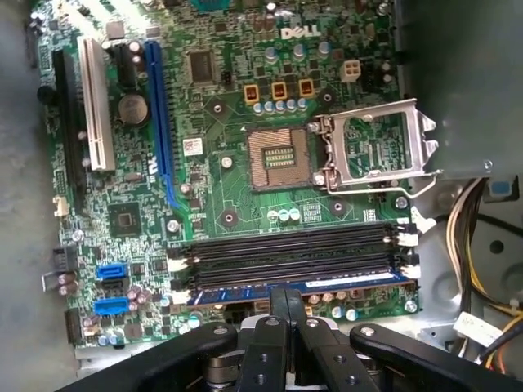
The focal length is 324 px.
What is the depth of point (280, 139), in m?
0.219
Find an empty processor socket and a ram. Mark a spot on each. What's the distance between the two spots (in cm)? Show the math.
Empty processor socket: at (278, 157), depth ≈ 22.0 cm
Ram: at (351, 282), depth ≈ 19.4 cm
Difference in the image plane ≈ 9.0 cm
Depth difference = 22.0 - 19.4 = 2.6 cm
Total distance = √(difference in the image plane² + depth difference²) = √(9.0² + 2.6²) = 9.4 cm
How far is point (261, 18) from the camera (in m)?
0.216
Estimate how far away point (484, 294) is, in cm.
21.5
